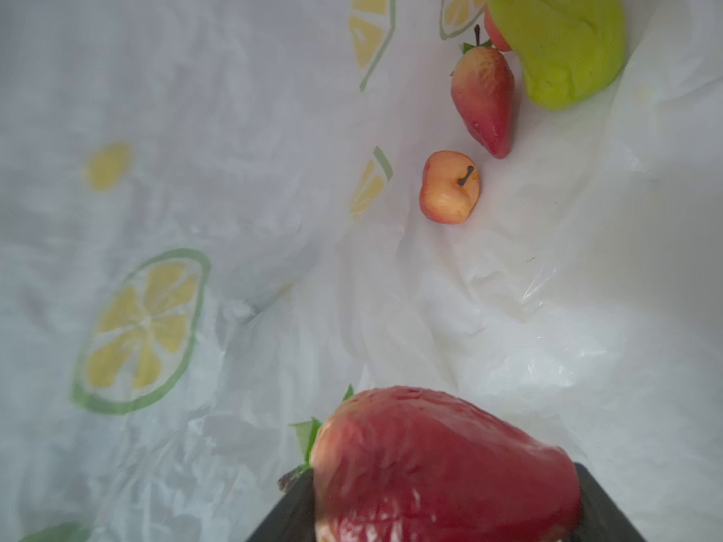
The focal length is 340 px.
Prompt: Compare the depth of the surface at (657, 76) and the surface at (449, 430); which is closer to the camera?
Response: surface at (449, 430)

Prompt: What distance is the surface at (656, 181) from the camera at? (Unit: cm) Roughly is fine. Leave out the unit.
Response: 17

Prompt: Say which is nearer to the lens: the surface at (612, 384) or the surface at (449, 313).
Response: surface at (612, 384)

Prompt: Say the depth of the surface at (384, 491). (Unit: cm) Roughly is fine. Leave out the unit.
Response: 8

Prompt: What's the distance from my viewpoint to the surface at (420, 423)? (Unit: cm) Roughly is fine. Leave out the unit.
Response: 8

